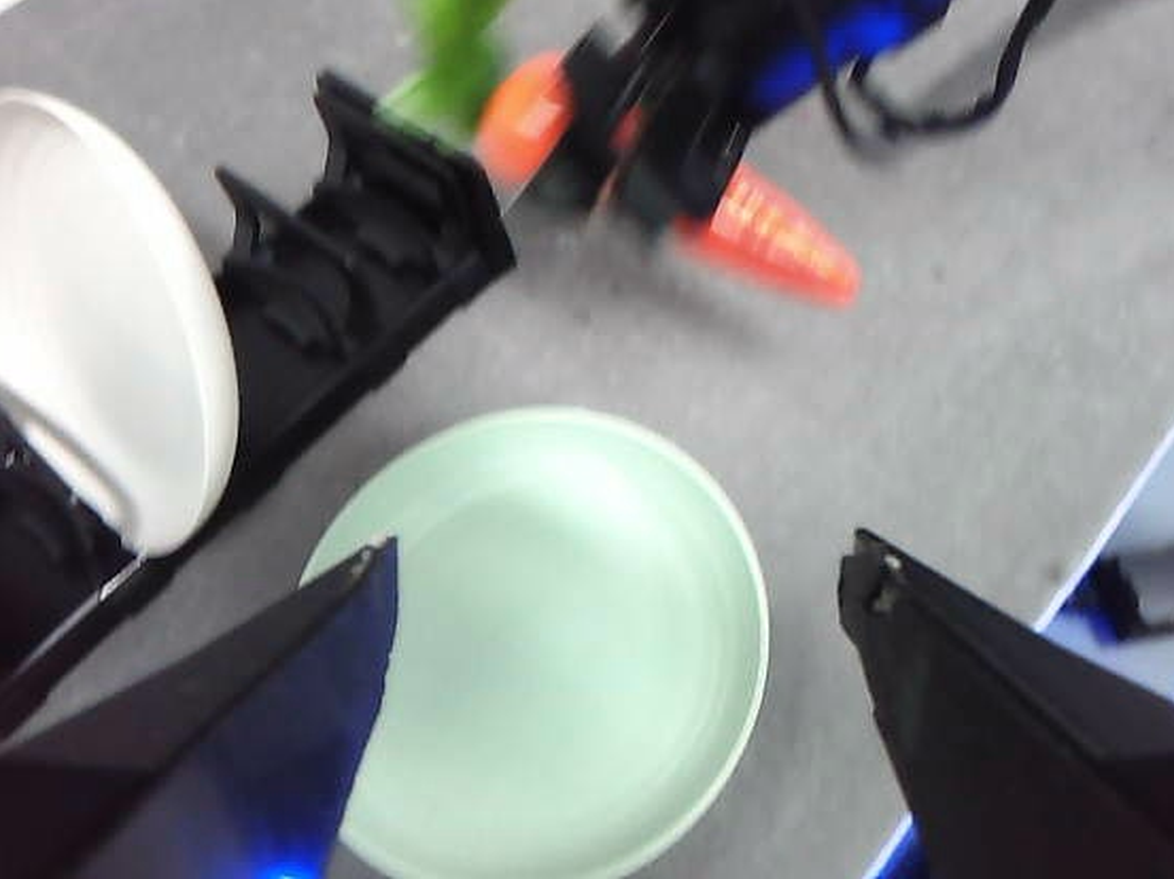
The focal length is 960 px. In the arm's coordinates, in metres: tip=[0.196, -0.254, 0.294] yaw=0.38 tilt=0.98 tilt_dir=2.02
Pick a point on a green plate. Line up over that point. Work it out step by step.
Green plate: at (555, 635)
Where the gripper would land: (709, 877)
Error right in the picture ≈ -0.060 m
Error up in the picture ≈ 0.092 m
Picture right, in the arm's axes = (cos(yaw), sin(yaw)) = (cos(0.38), sin(0.38)) = (0.929, 0.371)
Picture up, in the arm's axes = (-sin(yaw), cos(yaw)) = (-0.371, 0.929)
Move = error right · picture right + error up · picture up = -0.060 · (0.929, 0.371) + 0.092 · (-0.371, 0.929) = (-0.090, 0.063) m
New position = tip + move = (0.196, -0.254) + (-0.090, 0.063) = (0.106, -0.191) m
Length of the move = √((-0.090)² + 0.063²) = 0.110 m
Lined up already (within 0.02 m)? 0.110 ≥ 0.02, so no
